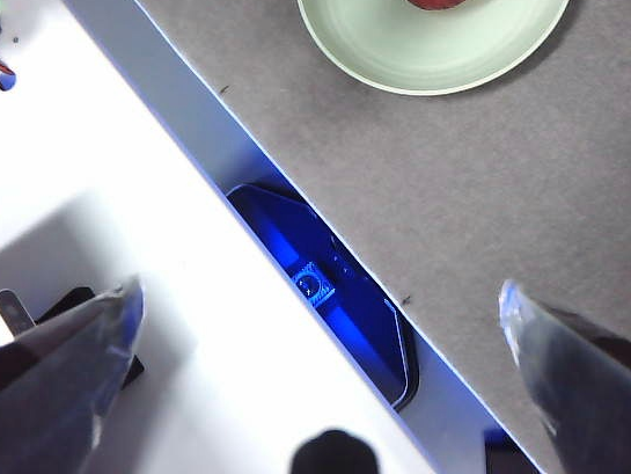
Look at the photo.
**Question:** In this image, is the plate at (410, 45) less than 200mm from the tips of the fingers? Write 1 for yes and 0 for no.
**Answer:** 0

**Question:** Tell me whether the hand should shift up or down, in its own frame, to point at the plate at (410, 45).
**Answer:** up

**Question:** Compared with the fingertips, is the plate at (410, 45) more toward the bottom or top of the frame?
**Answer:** top

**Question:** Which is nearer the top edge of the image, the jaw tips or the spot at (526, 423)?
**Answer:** the jaw tips

